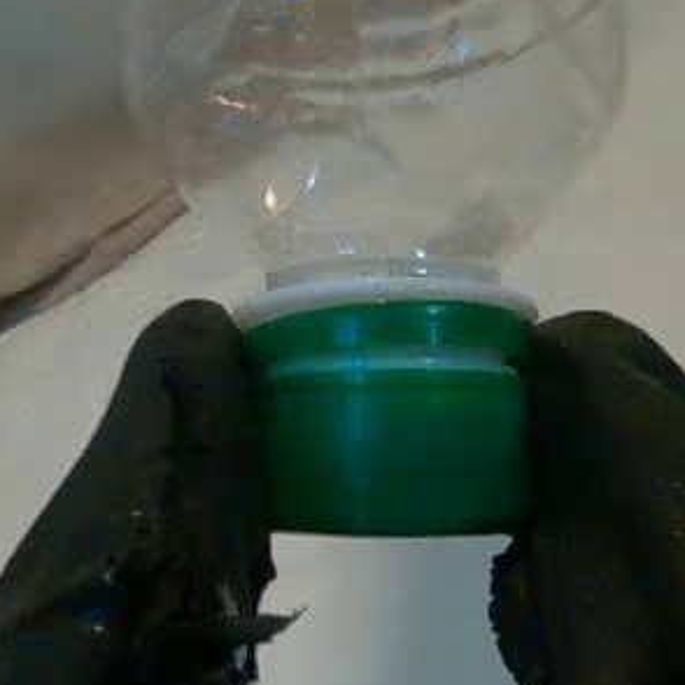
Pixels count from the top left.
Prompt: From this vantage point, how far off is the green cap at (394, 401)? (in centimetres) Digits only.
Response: 8.3

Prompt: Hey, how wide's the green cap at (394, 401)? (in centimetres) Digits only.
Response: 2.4

